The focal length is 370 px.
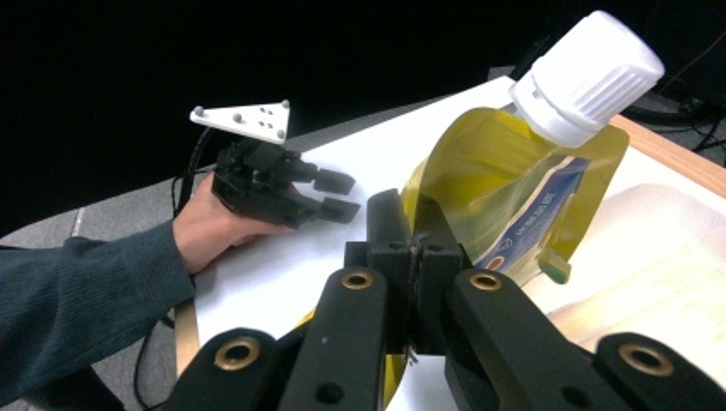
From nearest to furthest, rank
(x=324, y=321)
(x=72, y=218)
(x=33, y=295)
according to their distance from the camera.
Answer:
(x=324, y=321)
(x=33, y=295)
(x=72, y=218)

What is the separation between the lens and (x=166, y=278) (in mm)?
334

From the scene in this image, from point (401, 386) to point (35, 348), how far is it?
312 millimetres

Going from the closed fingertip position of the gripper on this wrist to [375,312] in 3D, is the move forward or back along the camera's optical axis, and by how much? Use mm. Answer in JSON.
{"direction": "back", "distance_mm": 48}

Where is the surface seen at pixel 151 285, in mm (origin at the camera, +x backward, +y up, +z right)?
(-329, -71, -188)

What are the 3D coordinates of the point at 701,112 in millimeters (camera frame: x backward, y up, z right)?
(-1297, 326, 1188)

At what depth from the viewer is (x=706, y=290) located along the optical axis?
257mm

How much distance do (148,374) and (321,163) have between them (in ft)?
3.110

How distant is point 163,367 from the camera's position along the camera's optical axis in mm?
1053

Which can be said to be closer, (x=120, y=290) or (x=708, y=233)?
(x=708, y=233)

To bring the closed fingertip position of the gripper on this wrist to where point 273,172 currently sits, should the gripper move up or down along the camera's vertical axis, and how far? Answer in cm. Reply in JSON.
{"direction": "up", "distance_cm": 3.7}

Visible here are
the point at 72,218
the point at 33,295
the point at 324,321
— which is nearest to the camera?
the point at 324,321

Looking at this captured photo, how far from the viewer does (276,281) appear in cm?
36.9

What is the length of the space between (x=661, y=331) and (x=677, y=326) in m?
0.011

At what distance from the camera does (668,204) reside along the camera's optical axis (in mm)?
264

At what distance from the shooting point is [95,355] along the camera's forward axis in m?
0.330

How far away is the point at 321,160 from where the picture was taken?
492mm

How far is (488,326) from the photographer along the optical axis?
60mm

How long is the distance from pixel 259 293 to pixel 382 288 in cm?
31.7

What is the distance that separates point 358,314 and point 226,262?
363mm

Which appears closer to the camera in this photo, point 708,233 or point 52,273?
point 708,233

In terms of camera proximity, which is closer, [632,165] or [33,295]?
[33,295]

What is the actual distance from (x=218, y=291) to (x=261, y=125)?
180 mm

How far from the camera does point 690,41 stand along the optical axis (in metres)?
1.148

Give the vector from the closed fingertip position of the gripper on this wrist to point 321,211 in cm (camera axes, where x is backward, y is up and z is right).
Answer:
(-23.6, 0.1, -4.7)

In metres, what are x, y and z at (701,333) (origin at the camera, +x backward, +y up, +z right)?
(-0.265, -0.092, 0.242)

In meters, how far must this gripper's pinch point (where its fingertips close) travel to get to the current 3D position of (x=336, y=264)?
0.265
